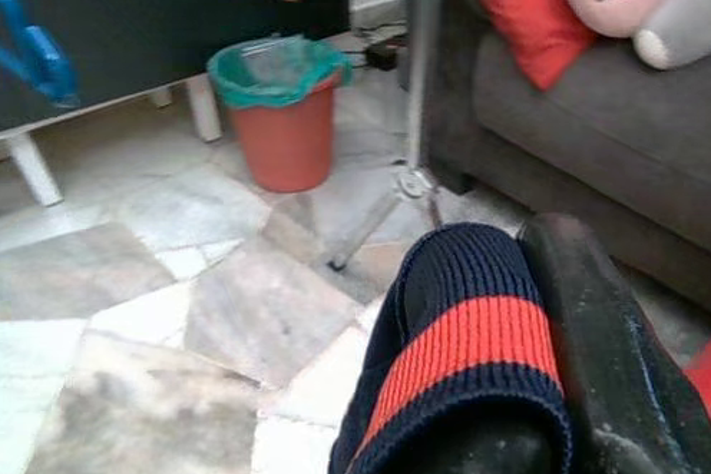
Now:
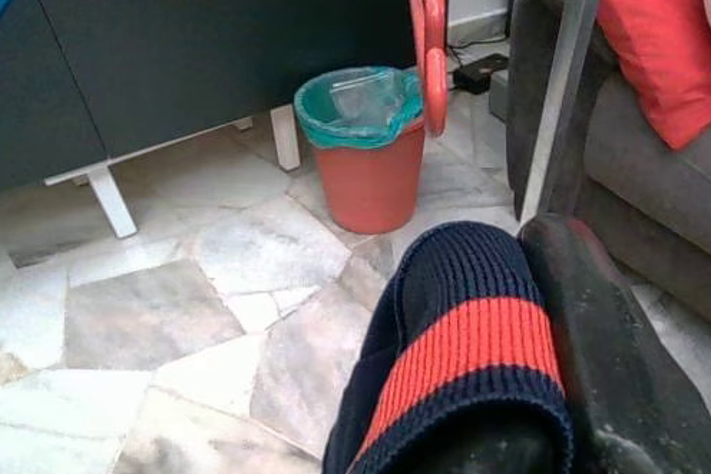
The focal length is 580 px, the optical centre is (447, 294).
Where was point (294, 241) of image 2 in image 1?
[218, 202]
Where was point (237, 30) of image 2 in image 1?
[148, 2]
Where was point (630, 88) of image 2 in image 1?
[501, 38]
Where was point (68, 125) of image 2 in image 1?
out of view
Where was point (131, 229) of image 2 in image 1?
[56, 198]
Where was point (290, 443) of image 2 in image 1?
[224, 367]
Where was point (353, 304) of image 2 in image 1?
[277, 252]
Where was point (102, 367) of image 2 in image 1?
[38, 317]
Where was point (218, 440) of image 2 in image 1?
[156, 369]
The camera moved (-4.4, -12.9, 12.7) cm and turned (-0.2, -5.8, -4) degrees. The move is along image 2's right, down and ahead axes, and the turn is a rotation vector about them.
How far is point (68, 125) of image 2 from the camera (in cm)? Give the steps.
In image 1: out of view, so can't triangulate
Estimated depth ≈ 92.5 cm
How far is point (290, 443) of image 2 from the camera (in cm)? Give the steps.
In image 1: (224, 367)
Lens distortion: small
With the camera's turn undone = (224, 367) rotated by (0.2, 5.8, 4) degrees = (285, 349)
Disparity in y = 349 − 443 = -94 px
Pixels from centre = 349 − 294 = 55 px
Depth = (focal length × move down − pixels from centre × move ahead) ÷ disparity = (580 × (-12.9) − 55 × 12.7) ÷ (-94) = (-7482 − 698.5) ÷ (-94) = -8180.5 ÷ (-94) = 87.0 cm
